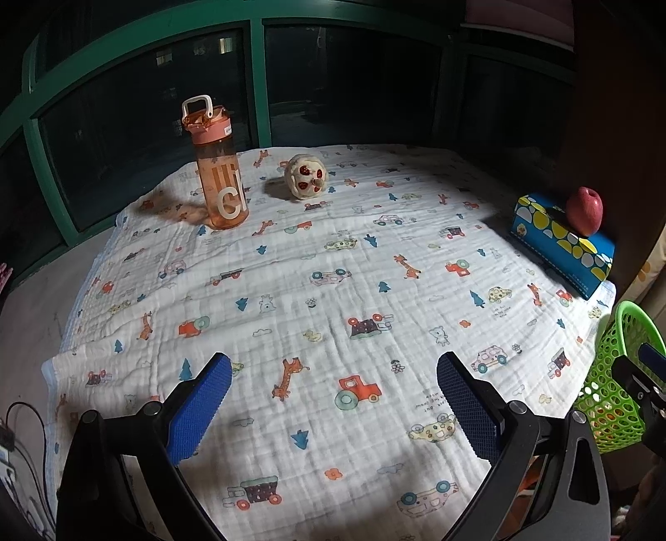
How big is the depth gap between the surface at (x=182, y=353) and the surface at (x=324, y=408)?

about 3cm

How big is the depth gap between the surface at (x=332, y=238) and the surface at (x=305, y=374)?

about 15cm

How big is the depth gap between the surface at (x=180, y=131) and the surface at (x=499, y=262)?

about 10cm

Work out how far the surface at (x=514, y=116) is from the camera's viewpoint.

about 50cm

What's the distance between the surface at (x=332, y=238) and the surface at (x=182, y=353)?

about 28cm

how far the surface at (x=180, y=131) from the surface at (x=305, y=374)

about 61cm

